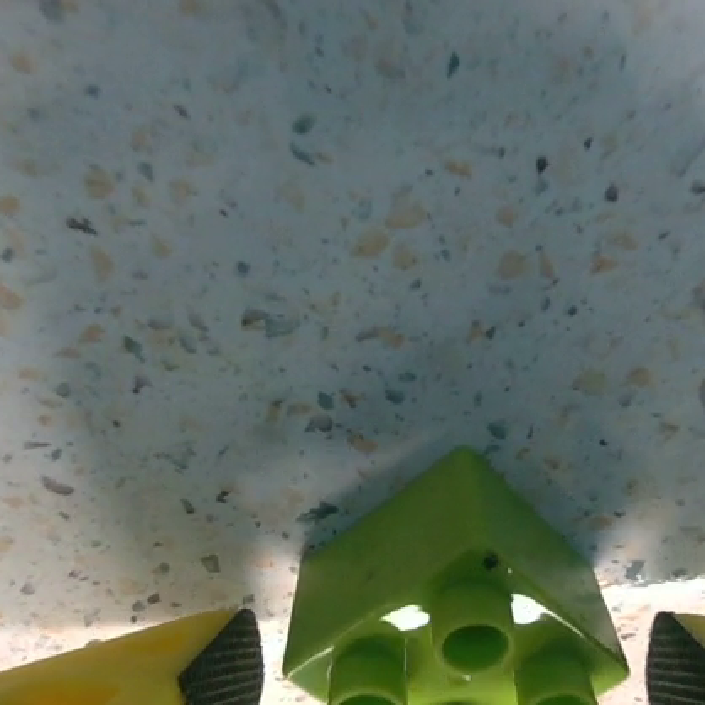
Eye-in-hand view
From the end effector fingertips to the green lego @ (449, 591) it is 2.4 centimeters.
